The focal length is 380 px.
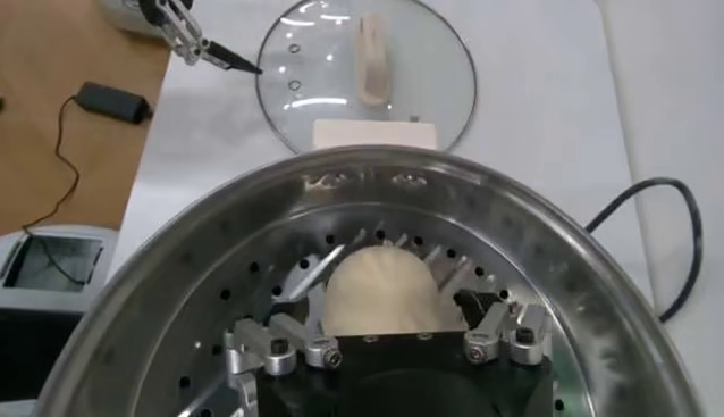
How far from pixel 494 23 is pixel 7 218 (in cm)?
138.6

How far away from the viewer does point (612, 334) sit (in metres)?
0.199

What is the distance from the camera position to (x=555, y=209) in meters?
0.208

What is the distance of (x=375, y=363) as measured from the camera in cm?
14.7

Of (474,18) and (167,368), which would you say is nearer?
(167,368)

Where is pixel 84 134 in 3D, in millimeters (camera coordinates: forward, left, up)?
(1213, 901, 239)

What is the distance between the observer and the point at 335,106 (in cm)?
45.5

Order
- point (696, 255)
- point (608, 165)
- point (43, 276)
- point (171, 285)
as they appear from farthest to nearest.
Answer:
point (43, 276) → point (608, 165) → point (696, 255) → point (171, 285)

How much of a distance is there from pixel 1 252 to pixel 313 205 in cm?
101.6

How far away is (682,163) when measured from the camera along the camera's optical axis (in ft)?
1.390

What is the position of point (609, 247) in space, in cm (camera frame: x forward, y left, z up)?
(44.2, -29.8, -4.6)

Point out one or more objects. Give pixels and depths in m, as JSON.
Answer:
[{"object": "perforated floor", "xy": [168, 293], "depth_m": 0.208}]

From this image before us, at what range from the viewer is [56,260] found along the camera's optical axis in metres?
0.879

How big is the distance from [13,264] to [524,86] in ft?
3.657

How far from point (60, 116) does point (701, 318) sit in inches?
64.69

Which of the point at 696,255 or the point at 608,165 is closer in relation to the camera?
the point at 696,255

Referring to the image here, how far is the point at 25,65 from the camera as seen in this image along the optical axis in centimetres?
128.4

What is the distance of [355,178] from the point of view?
229 millimetres
